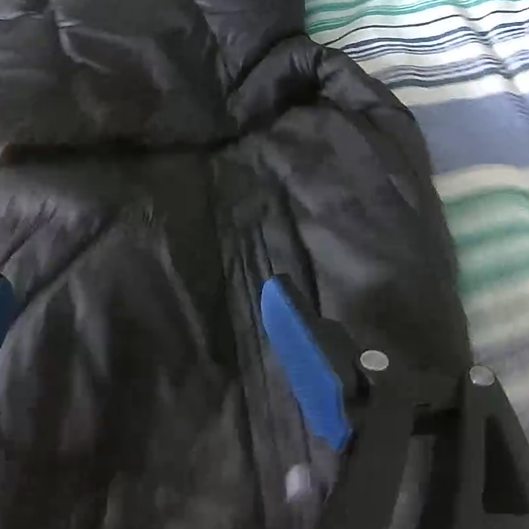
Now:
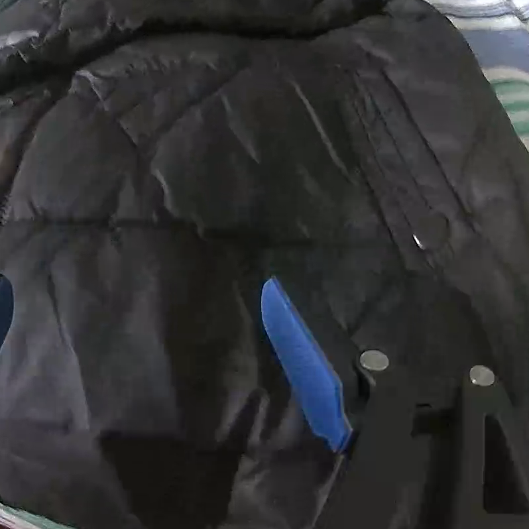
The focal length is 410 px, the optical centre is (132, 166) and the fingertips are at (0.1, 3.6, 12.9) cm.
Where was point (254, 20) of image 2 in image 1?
[141, 139]
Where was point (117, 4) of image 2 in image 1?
out of view
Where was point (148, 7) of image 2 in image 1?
[22, 117]
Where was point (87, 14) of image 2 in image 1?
out of view
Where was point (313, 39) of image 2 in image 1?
[220, 152]
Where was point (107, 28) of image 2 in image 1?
out of view
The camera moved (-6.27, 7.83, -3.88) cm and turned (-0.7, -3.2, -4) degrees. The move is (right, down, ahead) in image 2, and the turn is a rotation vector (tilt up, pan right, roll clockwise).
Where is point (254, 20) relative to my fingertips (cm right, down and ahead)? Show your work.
In image 1: (141, 139)
Lens distortion: too large to triangulate
Depth by eye ≈ 24.9 cm
Right of the camera ≈ 8.0 cm
Down from the camera ≈ -9.6 cm
From the fingertips = (right, down, depth) − fingertips = (8.0, -9.6, 24.9) − (0.1, 3.6, 12.9) = (7.9, -13.2, 12.0) cm
Between the fingers? no
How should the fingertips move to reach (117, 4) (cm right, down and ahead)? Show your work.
In image 1: out of view, so can't triangulate
Depth by eye ≈ 28.1 cm
Right of the camera ≈ -1.1 cm
Down from the camera ≈ -11.8 cm
From the fingertips = (right, down, depth) − fingertips = (-1.1, -11.8, 28.1) − (0.1, 3.6, 12.9) = (-1.2, -15.4, 15.2) cm
Between the fingers? no
